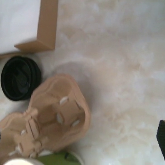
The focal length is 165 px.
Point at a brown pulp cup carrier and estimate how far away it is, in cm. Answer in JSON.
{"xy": [55, 117], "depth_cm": 29.9}
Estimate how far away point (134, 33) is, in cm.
27.1
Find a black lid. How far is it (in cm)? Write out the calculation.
Pixel: (21, 77)
Endpoints: (6, 96), (32, 60)
Size in the image = √((32 - 6)² + (96 - 60)²) = 44 px
Actual size ≈ 9.2 cm
Depth = focal length · actual size / size in the image = 165 · 9.2 / 44 = 34.5 cm
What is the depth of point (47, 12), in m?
0.323
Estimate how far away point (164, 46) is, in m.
0.246
